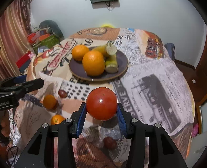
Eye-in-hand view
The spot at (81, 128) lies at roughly 7.3 centimetres from the camera.
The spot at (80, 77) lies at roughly 21.0 centimetres from the camera.
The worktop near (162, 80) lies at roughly 20.0 centimetres from the camera.
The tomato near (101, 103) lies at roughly 10.0 centimetres from the camera.
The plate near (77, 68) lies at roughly 24.2 centimetres from the camera.
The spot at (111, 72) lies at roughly 22.0 centimetres from the camera.
